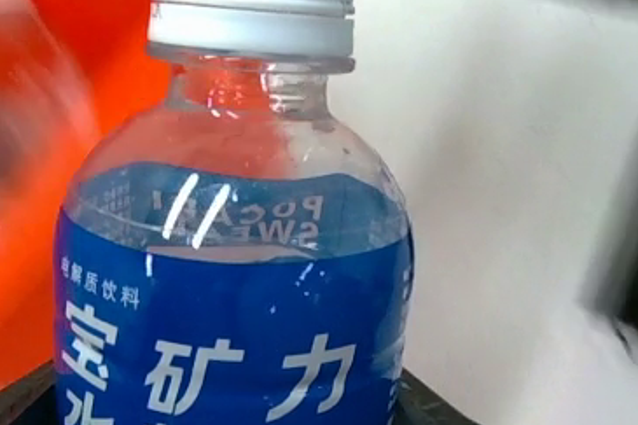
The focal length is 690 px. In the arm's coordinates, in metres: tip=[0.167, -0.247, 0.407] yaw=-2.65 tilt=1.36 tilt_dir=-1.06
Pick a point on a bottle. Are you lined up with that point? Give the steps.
Bottle: at (228, 399)
Where the gripper would land if lowered straight down: (224, 377)
Offset right in the image: about 0.008 m
Offset up in the image: about -0.021 m
Image right, in the arm's axes = (cos(yaw), sin(yaw)) = (cos(-2.65), sin(-2.65)) = (-0.882, -0.472)
Image up, in the arm's axes = (-sin(yaw), cos(yaw)) = (0.472, -0.882)
Move = offset right * image right + offset up * image up = 0.008 * (-0.882, -0.472) + (-0.021) * (0.472, -0.882) = (-0.017, 0.015) m
Target = tip + move = (0.167, -0.247) + (-0.017, 0.015) = (0.150, -0.232) m
Length of the move = sqrt((-0.017)^2 + 0.015^2) = 0.023 m
Lined up (within 0.02 m)? 0.023 >= 0.02, so no
